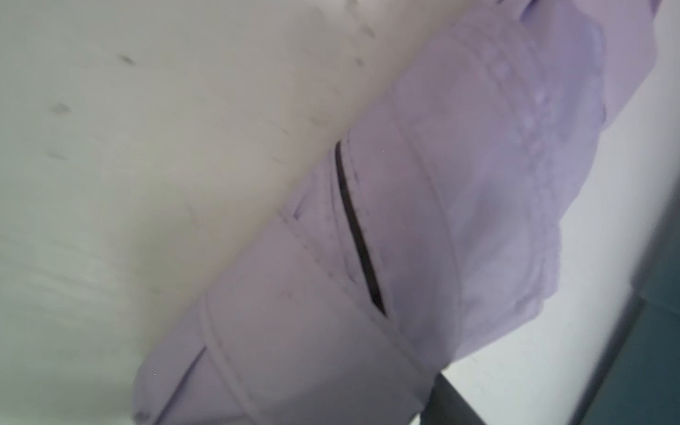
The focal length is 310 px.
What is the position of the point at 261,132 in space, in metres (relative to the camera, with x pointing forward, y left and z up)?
(0.077, 0.020, 0.019)

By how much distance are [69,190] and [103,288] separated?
24 millimetres

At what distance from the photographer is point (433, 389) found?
8.2 cm

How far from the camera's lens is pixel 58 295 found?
0.070 m

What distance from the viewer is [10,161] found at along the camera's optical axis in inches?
2.38

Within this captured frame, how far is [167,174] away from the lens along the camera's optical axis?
72 millimetres

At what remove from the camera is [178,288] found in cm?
8.0

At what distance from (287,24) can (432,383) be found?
8.8cm

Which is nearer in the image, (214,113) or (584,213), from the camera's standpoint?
(214,113)

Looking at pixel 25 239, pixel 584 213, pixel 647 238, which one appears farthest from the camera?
pixel 647 238

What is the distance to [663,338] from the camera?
15.7 centimetres

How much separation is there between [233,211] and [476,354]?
0.107m

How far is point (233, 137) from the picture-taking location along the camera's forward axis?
0.075m

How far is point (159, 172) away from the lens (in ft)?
0.233

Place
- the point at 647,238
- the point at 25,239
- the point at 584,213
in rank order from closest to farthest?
the point at 25,239 < the point at 584,213 < the point at 647,238

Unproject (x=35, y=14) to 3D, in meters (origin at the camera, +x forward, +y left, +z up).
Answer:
(0.056, 0.059, 0.036)

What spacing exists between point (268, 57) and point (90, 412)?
9.9 cm

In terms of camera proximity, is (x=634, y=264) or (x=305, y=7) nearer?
(x=305, y=7)

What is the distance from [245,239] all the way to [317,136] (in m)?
0.032

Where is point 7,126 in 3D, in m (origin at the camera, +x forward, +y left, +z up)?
(0.059, 0.068, 0.016)

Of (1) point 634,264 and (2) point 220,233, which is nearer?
(2) point 220,233

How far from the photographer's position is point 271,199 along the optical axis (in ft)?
0.269

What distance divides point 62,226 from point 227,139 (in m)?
0.041
